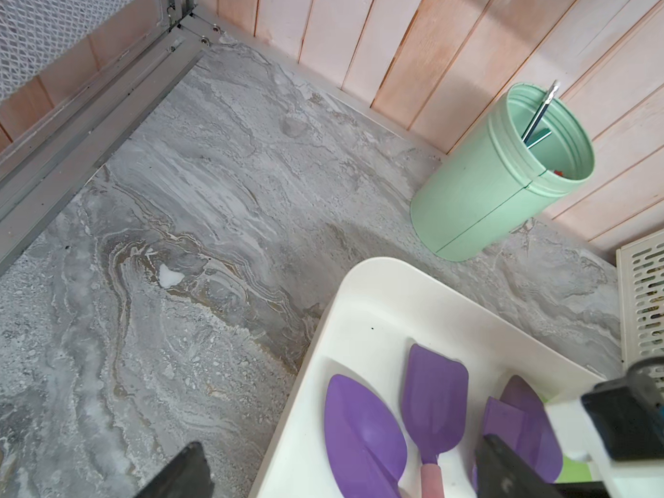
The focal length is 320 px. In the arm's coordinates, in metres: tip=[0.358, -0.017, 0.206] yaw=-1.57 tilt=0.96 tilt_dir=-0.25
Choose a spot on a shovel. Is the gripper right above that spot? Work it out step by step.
Shovel: at (365, 441)
Spot straight below the gripper: (261, 440)
Offset right in the image ~ 0.083 m
Offset up in the image ~ -0.001 m
Image right, in the arm's axes = (cos(yaw), sin(yaw)) = (cos(-1.57), sin(-1.57)) = (0.001, -1.000)
Image up, in the arm's axes = (-sin(yaw), cos(yaw)) = (1.000, 0.001)
Move = offset right * image right + offset up * image up = 0.083 * (0.001, -1.000) + (-0.001) * (1.000, 0.001) = (-0.001, -0.083) m
New position = tip + move = (0.358, -0.017) + (-0.001, -0.083) = (0.357, -0.100) m
Length of the move = sqrt((-0.001)**2 + (-0.083)**2) = 0.083 m
Lined up (within 0.02 m)? 0.083 >= 0.02, so no
